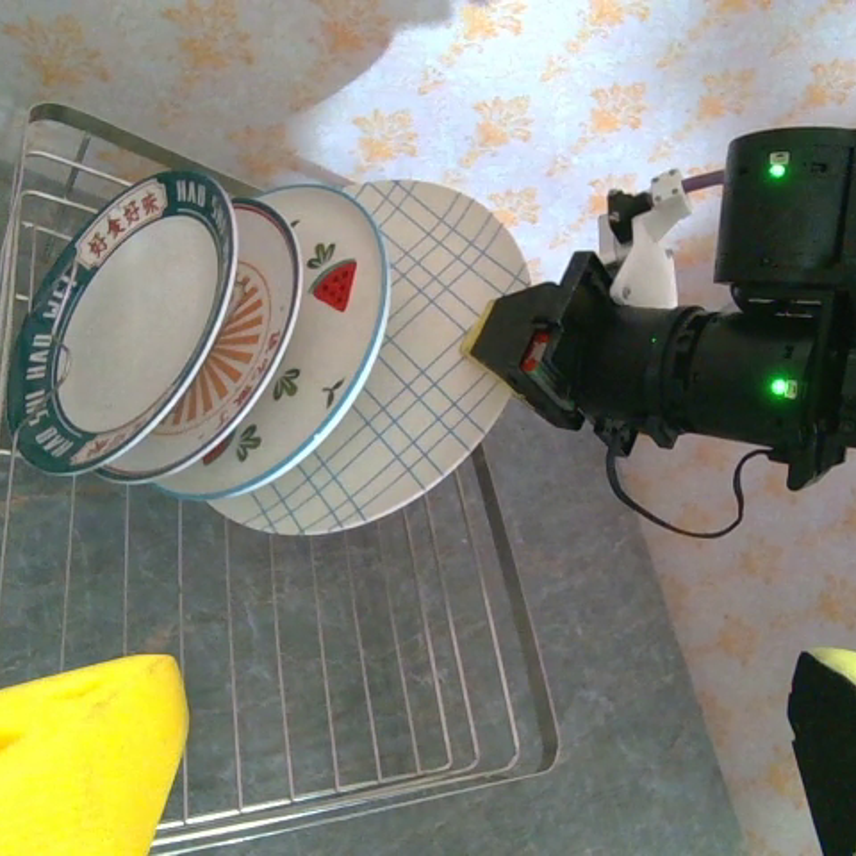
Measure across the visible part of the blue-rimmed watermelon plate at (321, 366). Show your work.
True span: about 18.5 cm
Edges: (241, 494), (347, 193)
Span in pixels = sqrt((347 - 241)^2 + (494 - 193)^2) = 319 px
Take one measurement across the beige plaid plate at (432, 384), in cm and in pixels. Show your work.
True span: about 23.0 cm
Edges: (321, 533), (472, 201)
Span in pixels = sqrt((472 - 321)^2 + (533 - 201)^2) = 365 px
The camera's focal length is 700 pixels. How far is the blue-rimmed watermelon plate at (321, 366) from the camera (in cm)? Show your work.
Distance from the camera = focal length * true span / span in pixels = 700 * 18.5 / 319 = 40.6 cm
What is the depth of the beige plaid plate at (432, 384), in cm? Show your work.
Distance from the camera = focal length * true span / span in pixels = 700 * 23.0 / 365 = 44.1 cm
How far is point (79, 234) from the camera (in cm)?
42.7
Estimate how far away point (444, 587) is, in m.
0.564
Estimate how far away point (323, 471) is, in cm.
41.1
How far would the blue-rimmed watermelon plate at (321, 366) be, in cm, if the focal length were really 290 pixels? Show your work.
Distance from the camera = focal length * true span / span in pixels = 290 * 18.5 / 319 = 16.8 cm
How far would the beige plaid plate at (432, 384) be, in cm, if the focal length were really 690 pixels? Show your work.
Distance from the camera = focal length * true span / span in pixels = 690 * 23.0 / 365 = 43.5 cm
